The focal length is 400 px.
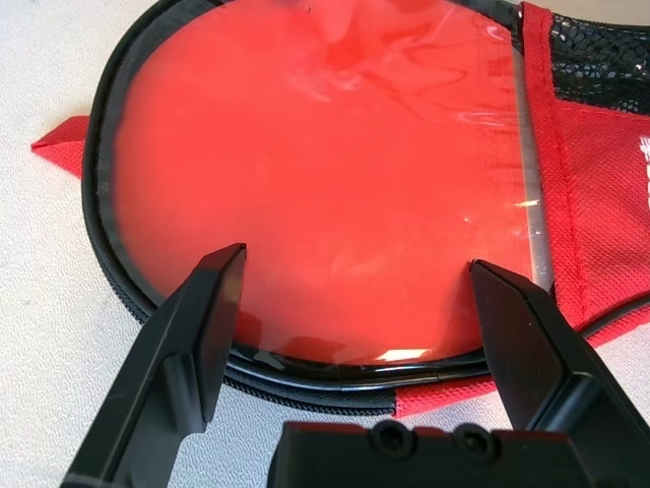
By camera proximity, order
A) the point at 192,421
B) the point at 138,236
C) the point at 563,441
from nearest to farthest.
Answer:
the point at 563,441 → the point at 192,421 → the point at 138,236

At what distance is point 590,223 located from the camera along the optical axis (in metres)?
0.14

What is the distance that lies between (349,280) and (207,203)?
0.06 metres

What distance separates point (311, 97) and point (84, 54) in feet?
0.36

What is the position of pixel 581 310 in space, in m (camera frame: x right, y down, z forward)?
(0.085, 0.021, 0.131)

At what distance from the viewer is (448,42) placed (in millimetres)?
172

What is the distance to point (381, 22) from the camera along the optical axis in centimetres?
17.2

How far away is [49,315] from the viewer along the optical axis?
0.492 ft

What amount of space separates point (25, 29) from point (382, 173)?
0.18 metres

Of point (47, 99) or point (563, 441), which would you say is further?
point (47, 99)

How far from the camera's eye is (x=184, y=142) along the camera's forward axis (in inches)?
5.81

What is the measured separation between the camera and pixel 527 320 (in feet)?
0.30

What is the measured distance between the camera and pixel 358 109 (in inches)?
6.28

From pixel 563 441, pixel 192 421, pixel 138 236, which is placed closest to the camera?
pixel 563 441

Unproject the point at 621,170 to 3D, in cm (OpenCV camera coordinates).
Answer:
(10.6, -2.7, 14.2)

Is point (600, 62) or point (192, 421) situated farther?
point (600, 62)

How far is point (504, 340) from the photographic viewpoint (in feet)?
0.34

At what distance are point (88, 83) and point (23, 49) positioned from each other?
3.8cm

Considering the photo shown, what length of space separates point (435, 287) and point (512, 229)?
0.04 meters

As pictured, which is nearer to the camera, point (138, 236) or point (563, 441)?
point (563, 441)

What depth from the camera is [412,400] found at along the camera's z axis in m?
0.12

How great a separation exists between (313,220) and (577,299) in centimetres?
9.2

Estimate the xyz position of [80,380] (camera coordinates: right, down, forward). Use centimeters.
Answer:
(-8.7, 4.8, 14.2)
